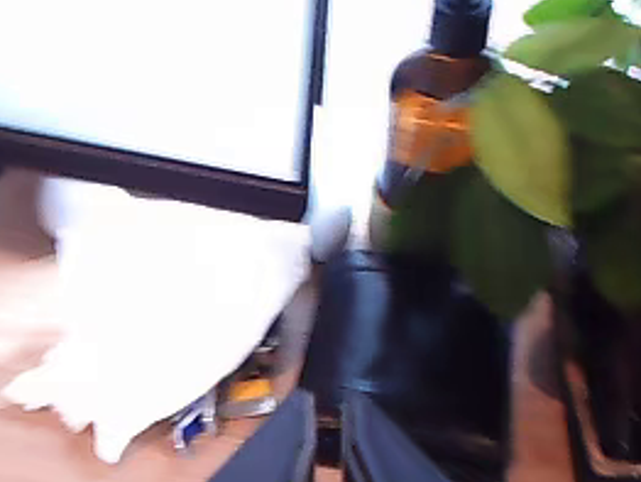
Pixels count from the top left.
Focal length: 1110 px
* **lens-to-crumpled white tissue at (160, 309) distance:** 47.9 centimetres
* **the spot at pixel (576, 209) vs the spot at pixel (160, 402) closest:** The spot at pixel (576, 209)
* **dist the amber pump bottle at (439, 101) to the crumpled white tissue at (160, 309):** 15.1 centimetres
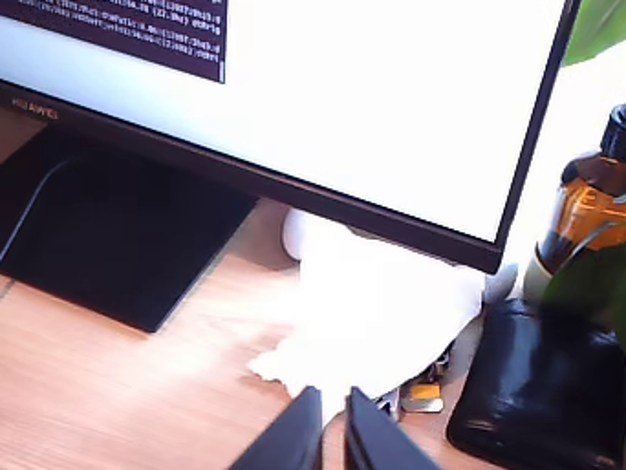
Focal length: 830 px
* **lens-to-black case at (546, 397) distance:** 46.6 centimetres
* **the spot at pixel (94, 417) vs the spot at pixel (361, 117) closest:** The spot at pixel (361, 117)
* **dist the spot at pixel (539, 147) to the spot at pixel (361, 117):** 8.4 centimetres
